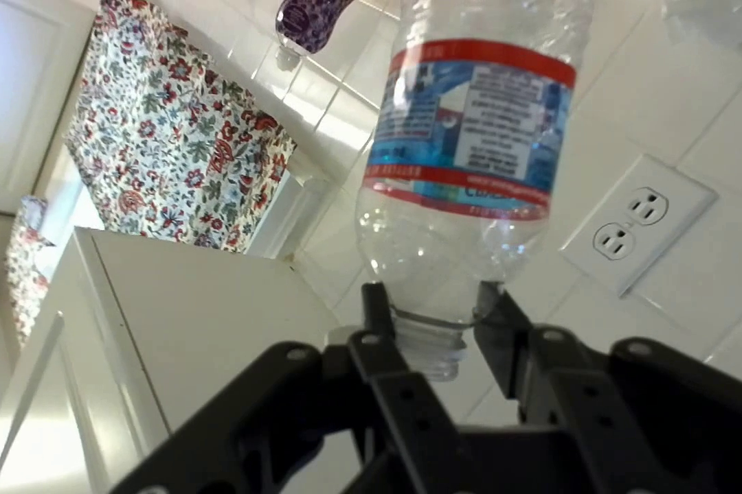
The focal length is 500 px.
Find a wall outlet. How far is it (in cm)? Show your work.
Pixel: (655, 201)
Endpoints: (606, 194), (666, 248)
Apparent span = sqrt((666 - 606)^2 + (248 - 194)^2) = 81 px
True span: about 6.7 cm
Depth = focal length * true span / apparent span = 500 * 6.7 / 81 = 41.4 cm
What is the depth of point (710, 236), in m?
0.391
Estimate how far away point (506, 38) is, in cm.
13.3
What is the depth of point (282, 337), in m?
0.545
